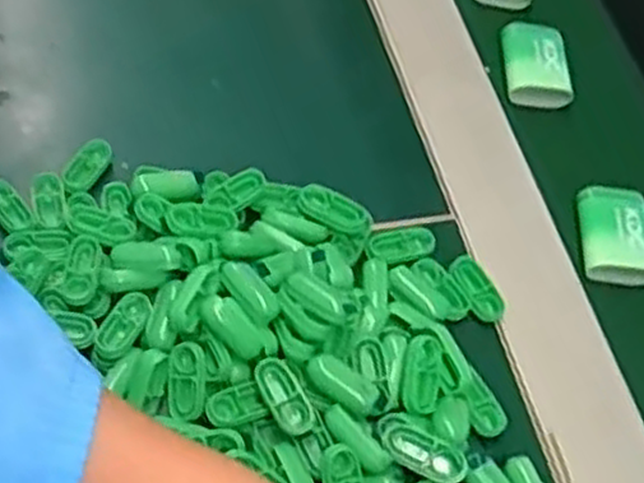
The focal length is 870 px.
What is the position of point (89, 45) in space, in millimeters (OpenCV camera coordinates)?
(-166, -140, 616)

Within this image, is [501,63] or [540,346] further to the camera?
[540,346]

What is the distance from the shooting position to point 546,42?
21.22 inches

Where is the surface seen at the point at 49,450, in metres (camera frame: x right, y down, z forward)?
(-0.091, 0.070, 0.278)

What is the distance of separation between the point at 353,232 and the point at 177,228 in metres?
0.089

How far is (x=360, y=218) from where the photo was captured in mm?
438

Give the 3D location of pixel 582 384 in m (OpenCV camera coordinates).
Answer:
(0.216, 0.124, 0.792)

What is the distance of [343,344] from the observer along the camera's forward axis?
1.286 feet

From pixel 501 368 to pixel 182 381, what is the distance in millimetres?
157

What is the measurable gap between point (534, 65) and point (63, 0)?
0.995 ft

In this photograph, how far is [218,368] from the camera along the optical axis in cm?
37.8

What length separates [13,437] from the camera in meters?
0.276

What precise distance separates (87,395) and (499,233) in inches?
19.25

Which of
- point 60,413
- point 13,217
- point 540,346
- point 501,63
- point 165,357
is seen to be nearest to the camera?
point 60,413

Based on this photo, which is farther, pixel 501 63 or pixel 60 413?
pixel 501 63

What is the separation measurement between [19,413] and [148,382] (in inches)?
3.71

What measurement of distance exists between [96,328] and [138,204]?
0.067m

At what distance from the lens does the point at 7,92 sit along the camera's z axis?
45.8 cm

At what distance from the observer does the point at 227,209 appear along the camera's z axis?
0.423 metres

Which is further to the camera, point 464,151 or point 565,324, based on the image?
point 565,324

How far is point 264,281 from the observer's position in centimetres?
39.5

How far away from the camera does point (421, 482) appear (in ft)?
1.206

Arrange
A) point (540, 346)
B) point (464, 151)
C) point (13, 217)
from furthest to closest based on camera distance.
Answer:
point (540, 346) > point (464, 151) > point (13, 217)
